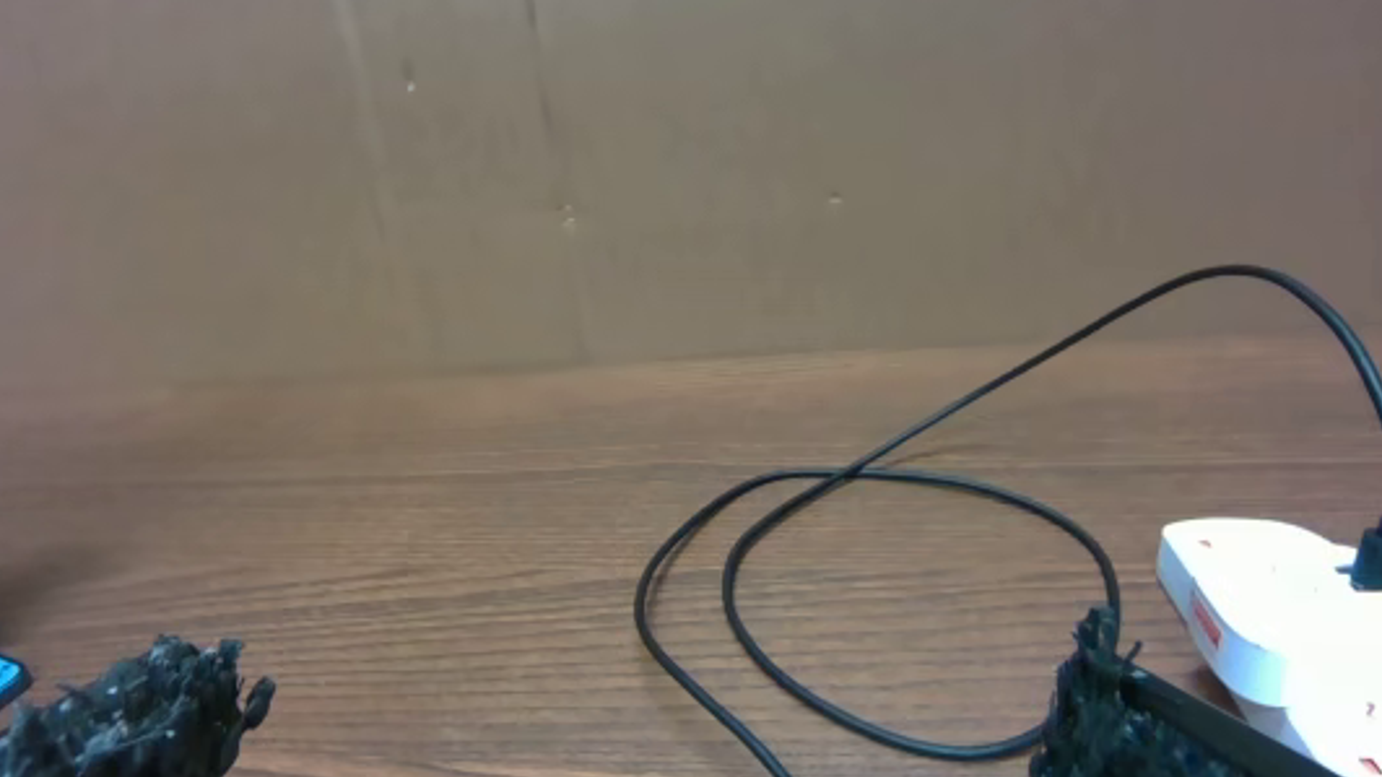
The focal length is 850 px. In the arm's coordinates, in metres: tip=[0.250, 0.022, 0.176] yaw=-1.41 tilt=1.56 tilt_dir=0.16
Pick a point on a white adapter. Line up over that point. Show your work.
White adapter: pixel (1336, 656)
Where the gripper would land: below the picture
Offset right in the picture ≈ 0.201 m
Offset up in the picture ≈ 0.132 m
Picture right, in the arm's axes = (cos(yaw), sin(yaw)) = (cos(-1.41), sin(-1.41)) = (0.160, -0.987)
Picture up, in the arm's axes = (-sin(yaw), cos(yaw)) = (0.987, 0.160)
Move = offset right · picture right + offset up · picture up = 0.201 · (0.160, -0.987) + 0.132 · (0.987, 0.160) = (0.162, -0.177) m
Target = tip + move = (0.250, 0.022) + (0.162, -0.177) = (0.412, -0.155) m
Length of the move = √(0.162² + (-0.177)²) = 0.240 m
Lined up before moving (within 0.02 m)? 0.240 ≥ 0.02, so no
